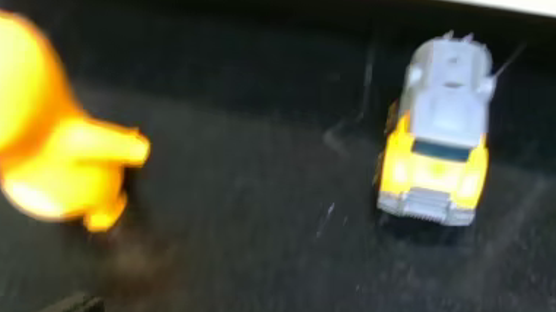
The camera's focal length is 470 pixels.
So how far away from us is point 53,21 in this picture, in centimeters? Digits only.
43.6
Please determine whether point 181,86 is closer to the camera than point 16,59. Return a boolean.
False
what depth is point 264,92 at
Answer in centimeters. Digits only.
36.9
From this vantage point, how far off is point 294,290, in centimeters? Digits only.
27.3
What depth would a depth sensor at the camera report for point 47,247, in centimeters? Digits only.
30.1
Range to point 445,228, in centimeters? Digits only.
29.0
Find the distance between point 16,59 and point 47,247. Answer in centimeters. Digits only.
13.5
